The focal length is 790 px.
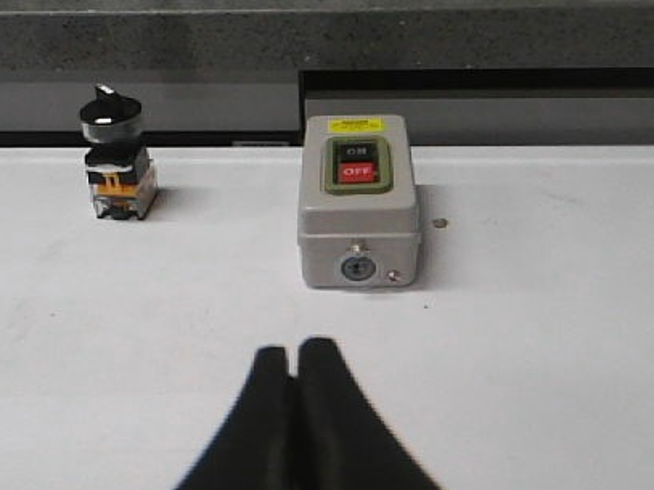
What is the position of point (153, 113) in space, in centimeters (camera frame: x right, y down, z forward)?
(-11.6, -8.8, 52.1)

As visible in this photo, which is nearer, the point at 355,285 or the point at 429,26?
the point at 355,285

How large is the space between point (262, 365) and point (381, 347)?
10.45 inches

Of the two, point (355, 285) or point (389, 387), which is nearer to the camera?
point (389, 387)

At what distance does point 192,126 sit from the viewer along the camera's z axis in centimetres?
52.7

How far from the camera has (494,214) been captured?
45.2cm

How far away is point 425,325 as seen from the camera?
37.6cm

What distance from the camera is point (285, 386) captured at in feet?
0.32

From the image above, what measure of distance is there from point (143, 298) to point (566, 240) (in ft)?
0.73

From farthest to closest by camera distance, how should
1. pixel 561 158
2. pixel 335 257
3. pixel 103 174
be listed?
pixel 561 158
pixel 103 174
pixel 335 257

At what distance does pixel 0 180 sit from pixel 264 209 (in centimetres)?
17.5

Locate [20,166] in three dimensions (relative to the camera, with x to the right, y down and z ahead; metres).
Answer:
(-0.201, -0.051, 0.509)

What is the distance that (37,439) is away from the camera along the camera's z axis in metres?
0.32

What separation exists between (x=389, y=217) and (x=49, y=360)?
0.555 ft

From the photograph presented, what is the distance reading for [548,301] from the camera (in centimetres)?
38.8

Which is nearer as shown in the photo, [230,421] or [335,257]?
[230,421]

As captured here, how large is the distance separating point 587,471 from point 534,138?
0.860ft

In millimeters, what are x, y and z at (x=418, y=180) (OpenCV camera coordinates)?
(56, -39, 483)

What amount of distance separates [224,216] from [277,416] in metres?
0.37

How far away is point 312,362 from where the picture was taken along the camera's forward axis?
106 mm

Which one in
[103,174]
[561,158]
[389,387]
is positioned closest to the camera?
[389,387]

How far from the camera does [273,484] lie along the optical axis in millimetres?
78

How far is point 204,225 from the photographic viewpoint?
447 millimetres
